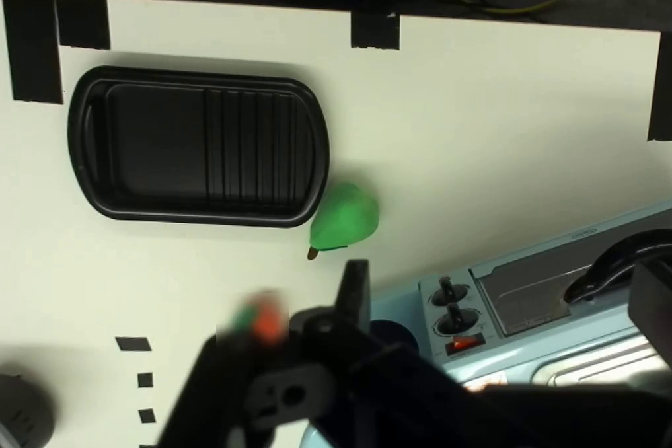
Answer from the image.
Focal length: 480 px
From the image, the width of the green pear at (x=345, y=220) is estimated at 6.1 cm.
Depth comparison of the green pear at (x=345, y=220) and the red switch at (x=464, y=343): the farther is the green pear.
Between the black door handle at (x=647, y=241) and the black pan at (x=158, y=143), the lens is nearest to the black door handle.
